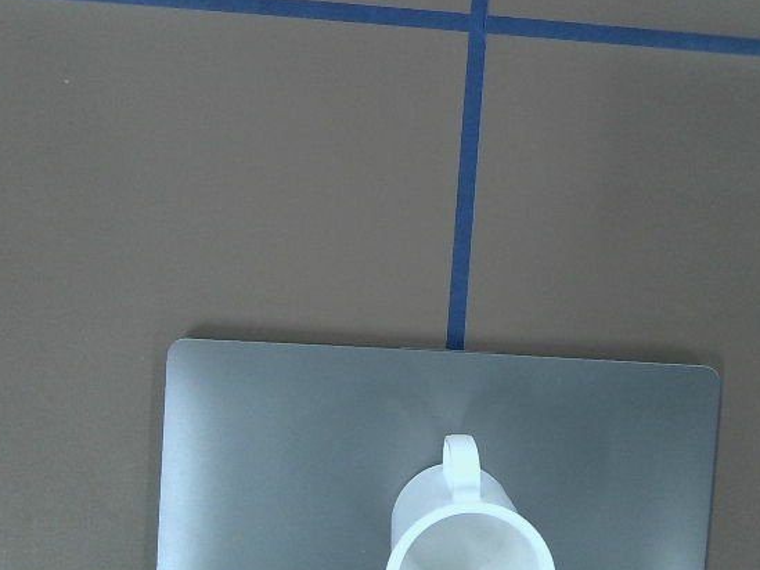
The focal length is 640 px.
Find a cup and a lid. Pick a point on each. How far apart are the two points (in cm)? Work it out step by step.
Cup: at (472, 551), depth ~ 33.8 cm
Lid: at (274, 461), depth ~ 35.1 cm
Difference in the image plane ~ 11.5 cm
Depth difference = 35.1 - 33.8 = 1.3 cm
Total distance = sqrt(difference in the image plane**2 + depth difference**2) = sqrt(11.5**2 + 1.3**2) = 11.6 cm
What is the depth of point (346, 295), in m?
0.361
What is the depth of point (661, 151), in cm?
36.5
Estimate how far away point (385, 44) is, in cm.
35.6
